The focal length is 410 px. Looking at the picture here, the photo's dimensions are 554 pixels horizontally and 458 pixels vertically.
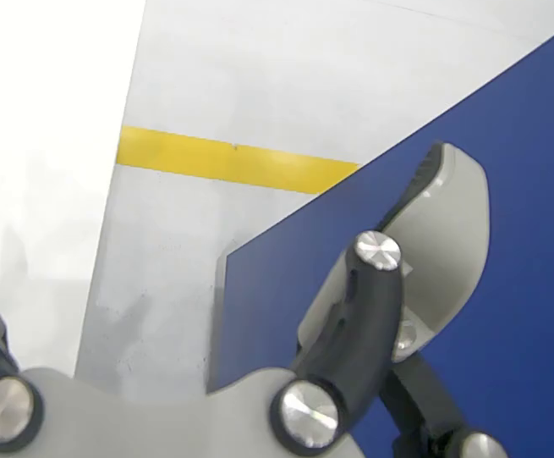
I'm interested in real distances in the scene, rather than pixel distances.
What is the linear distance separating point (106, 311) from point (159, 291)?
0.341ft

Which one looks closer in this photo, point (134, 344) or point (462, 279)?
point (462, 279)

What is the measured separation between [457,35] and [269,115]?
842mm

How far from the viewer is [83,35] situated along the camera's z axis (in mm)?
230

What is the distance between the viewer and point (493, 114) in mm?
272

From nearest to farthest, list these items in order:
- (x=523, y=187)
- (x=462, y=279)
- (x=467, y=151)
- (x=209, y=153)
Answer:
1. (x=462, y=279)
2. (x=523, y=187)
3. (x=467, y=151)
4. (x=209, y=153)

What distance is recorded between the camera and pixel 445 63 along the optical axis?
134.8 cm

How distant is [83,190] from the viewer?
0.209 meters

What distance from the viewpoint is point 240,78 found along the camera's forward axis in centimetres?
102.7

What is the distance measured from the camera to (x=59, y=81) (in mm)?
216

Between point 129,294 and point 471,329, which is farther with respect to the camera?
point 129,294

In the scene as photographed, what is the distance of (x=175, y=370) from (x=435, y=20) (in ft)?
4.502

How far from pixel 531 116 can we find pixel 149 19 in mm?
988

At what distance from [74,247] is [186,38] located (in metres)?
0.956

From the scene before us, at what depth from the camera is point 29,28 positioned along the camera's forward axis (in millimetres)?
216

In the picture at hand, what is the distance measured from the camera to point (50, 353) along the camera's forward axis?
0.612ft

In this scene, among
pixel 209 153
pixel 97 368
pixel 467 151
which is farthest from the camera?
pixel 209 153

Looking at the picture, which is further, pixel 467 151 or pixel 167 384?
pixel 167 384

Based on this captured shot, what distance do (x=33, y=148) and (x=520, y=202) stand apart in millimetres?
268

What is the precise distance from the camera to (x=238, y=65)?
3.397ft

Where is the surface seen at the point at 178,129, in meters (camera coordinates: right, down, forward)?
(-0.221, -0.232, 0.916)

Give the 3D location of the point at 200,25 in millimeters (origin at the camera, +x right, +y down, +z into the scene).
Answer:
(-193, -557, 1024)

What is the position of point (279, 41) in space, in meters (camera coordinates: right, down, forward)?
(0.024, -0.537, 1.113)
